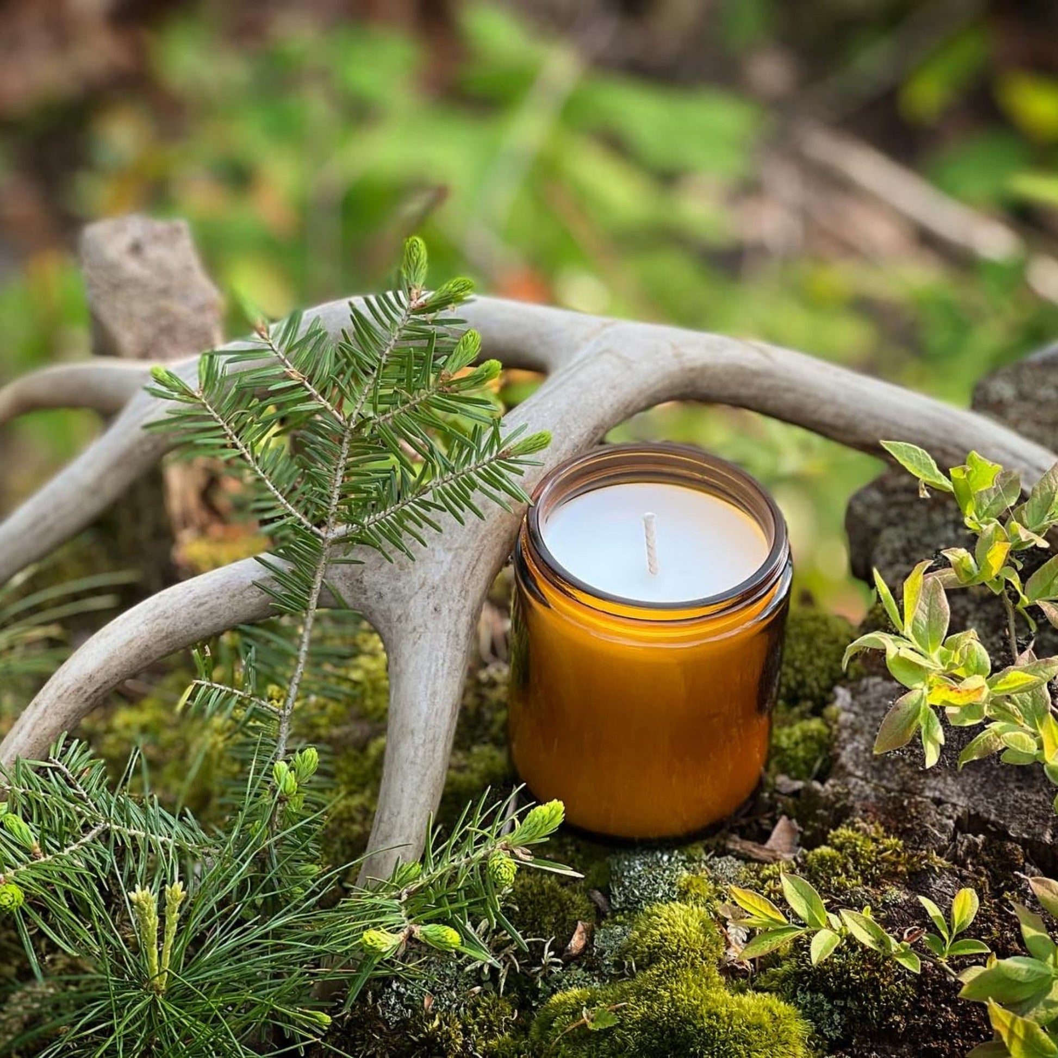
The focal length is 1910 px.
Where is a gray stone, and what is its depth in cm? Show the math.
Position in the image: (148, 290)
Opposite edges: (101, 220), (192, 354)
Span in pixels = sqrt((192 - 101)^2 + (354 - 220)^2) = 162 px
Real span: about 6.0 cm
Depth = focal length * real span / span in pixels = 1910 * 6.0 / 162 = 70.7 cm
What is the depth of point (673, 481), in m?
0.558
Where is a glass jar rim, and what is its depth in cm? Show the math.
Position in the image: (640, 471)
Opposite edges: (532, 496), (786, 534)
Span in pixels = sqrt((786 - 532)^2 + (534 - 496)^2) = 257 px
Real span: about 7.3 cm
Depth = focal length * real span / span in pixels = 1910 * 7.3 / 257 = 54.3 cm
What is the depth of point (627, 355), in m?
0.589
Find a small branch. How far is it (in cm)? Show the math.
Position in the image: (313, 592)
Opposite edges: (278, 758), (352, 418)
Span in pixels = sqrt((352 - 278)^2 + (758 - 418)^2) = 348 px
Real span: about 9.4 cm
Depth = focal length * real span / span in pixels = 1910 * 9.4 / 348 = 51.6 cm
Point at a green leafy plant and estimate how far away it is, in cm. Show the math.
Position in the image: (850, 926)
Opposite edges: (740, 918), (987, 947)
Span in pixels = sqrt((987 - 740)^2 + (947 - 918)^2) = 249 px
Real span: about 6.3 cm
Depth = focal length * real span / span in pixels = 1910 * 6.3 / 249 = 48.3 cm
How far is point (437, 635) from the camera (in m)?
0.531
